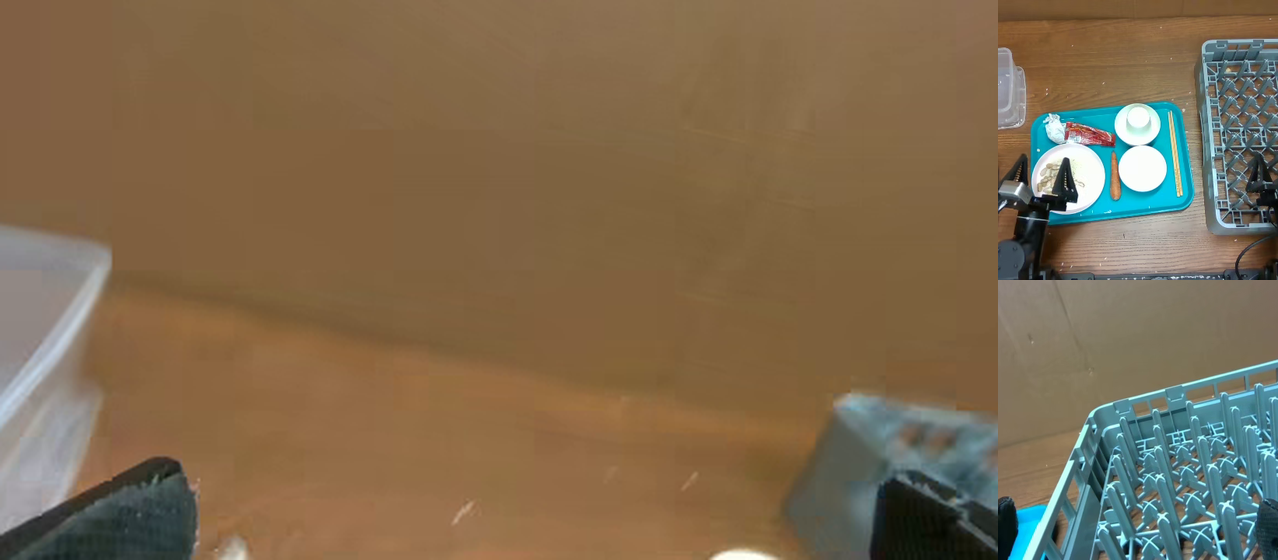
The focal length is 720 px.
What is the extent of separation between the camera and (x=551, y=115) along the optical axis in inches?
23.40

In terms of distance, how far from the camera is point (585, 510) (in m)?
0.499

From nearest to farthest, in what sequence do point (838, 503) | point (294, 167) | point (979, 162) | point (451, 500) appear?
point (451, 500)
point (838, 503)
point (294, 167)
point (979, 162)

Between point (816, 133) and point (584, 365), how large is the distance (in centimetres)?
30.6

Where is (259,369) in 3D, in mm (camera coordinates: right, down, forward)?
(-179, 67, 551)

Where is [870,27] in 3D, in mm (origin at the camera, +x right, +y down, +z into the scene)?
(329, -223, 601)

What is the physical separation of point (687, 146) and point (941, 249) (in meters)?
0.306

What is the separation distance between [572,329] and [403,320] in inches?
6.20

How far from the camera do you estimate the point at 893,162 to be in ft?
2.144

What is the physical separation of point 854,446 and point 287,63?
1.684 feet

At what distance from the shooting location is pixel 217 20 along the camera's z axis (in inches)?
21.09

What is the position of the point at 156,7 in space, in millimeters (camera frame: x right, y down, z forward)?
(-252, -201, 528)

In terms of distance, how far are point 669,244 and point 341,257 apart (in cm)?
29.4

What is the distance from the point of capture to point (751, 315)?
69.5 centimetres

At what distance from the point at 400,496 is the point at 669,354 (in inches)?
13.32

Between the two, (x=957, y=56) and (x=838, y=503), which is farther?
(x=957, y=56)

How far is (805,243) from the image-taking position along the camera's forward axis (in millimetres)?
673

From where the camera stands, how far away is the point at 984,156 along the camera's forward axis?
26.10 inches

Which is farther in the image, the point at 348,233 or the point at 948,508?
the point at 348,233

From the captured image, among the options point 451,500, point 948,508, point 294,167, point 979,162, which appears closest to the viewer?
point 948,508

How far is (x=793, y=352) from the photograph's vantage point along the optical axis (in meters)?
0.719

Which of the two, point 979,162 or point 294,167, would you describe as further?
point 979,162

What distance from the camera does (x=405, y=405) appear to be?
560 mm
